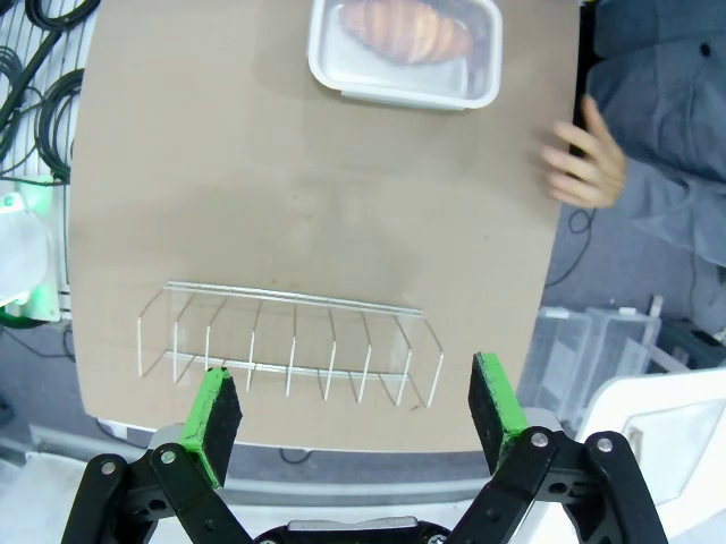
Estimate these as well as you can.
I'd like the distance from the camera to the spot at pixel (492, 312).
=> 0.482 meters
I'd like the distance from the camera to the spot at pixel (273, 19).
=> 0.394 meters
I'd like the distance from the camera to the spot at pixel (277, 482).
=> 1.702 meters
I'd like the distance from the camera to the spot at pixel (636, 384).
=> 0.585 meters
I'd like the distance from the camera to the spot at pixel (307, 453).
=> 1.677 meters
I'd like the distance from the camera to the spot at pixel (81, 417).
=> 1.506 meters
